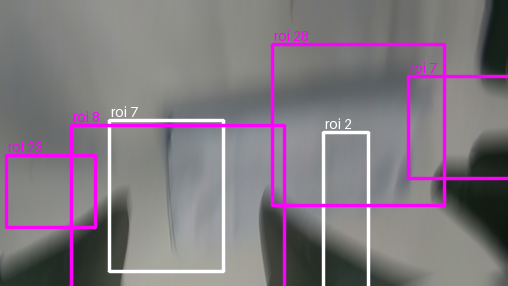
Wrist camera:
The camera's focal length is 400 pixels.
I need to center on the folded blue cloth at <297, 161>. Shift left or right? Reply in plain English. Relative to the gripper, the folded blue cloth at <297, 161> is on the right.
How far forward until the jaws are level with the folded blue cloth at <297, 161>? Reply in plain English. Along where the gripper points, the separation between its tips and the folded blue cloth at <297, 161> is 3.8 cm.
